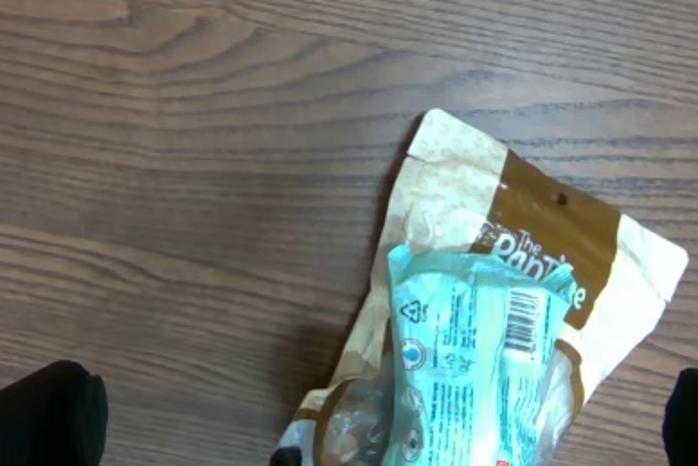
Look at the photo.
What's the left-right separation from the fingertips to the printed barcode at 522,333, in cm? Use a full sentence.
To be in line with the printed barcode at 522,333, the fingertips should slide 6.2 centimetres right.
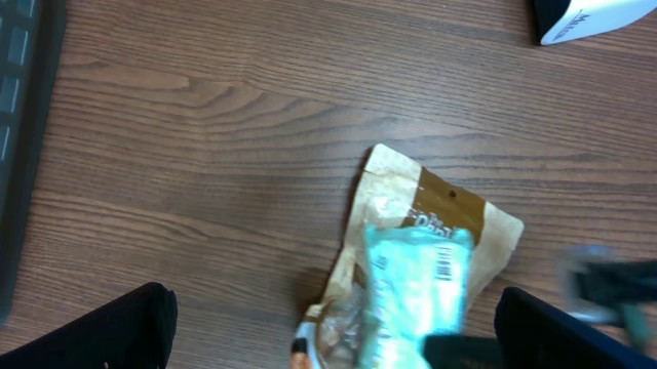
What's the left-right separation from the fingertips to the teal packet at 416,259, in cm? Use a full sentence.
To be in line with the teal packet at 416,259, the fingertips should slide 6.3 centimetres right.
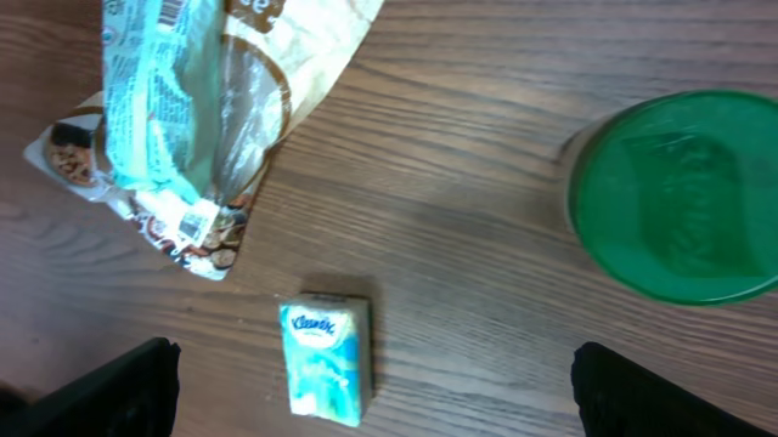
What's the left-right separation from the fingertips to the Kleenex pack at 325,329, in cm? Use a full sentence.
To be in line with the Kleenex pack at 325,329, the fingertips should slide 3.6 centimetres left.
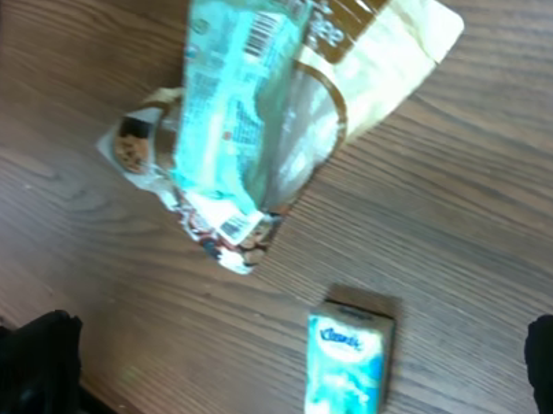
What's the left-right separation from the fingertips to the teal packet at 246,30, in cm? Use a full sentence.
To be in line with the teal packet at 246,30, the fingertips should slide 4.0 centimetres left.
